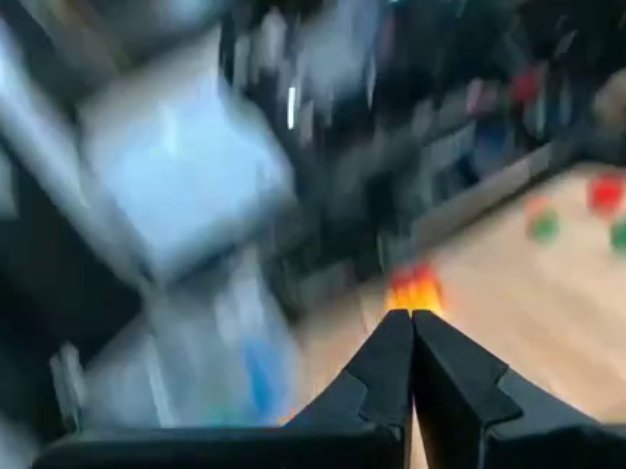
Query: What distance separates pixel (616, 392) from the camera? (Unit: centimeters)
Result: 31.2 cm.
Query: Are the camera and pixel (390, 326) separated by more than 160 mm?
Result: Nope.
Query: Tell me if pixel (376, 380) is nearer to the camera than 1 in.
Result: Nope.
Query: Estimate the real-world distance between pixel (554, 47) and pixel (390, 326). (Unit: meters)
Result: 2.644 m.
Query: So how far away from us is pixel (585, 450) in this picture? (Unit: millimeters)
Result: 34 mm.
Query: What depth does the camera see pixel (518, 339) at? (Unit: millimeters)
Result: 444 mm.
